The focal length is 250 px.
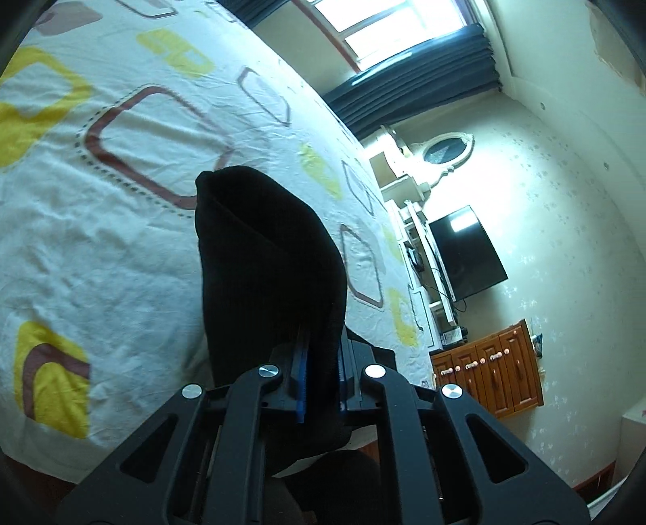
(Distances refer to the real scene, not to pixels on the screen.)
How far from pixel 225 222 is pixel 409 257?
7.072 ft

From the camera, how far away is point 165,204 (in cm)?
25.2

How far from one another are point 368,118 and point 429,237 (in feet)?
6.627

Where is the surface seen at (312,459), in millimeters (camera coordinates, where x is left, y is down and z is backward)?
(18, 346, -327)

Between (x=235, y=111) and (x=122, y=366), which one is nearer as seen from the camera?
(x=122, y=366)

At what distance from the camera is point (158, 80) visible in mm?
282

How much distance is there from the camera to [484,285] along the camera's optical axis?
173.9 centimetres

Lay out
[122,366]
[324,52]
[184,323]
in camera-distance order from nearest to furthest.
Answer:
[122,366]
[184,323]
[324,52]

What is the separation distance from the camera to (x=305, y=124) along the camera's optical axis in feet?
2.780

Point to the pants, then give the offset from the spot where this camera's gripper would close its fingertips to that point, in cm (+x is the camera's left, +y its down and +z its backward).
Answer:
[263,263], offset (2.9, -3.3, 1.1)

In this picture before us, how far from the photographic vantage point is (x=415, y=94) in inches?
107.98

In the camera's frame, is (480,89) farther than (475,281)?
Yes

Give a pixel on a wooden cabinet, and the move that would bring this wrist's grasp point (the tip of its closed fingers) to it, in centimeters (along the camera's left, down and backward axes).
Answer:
(493, 372), offset (-119.2, 74.6, -116.9)

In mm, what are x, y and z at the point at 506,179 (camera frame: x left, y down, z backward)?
(-2116, -937, -2162)

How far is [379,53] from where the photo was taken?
239.8 centimetres

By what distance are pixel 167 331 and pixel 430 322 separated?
1917mm

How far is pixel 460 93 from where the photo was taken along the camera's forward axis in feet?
8.731

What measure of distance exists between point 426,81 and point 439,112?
661mm

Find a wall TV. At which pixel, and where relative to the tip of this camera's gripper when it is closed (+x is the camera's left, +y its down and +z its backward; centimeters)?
(464, 253), offset (-129.9, -10.3, -187.0)

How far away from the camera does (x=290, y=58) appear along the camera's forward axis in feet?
7.657
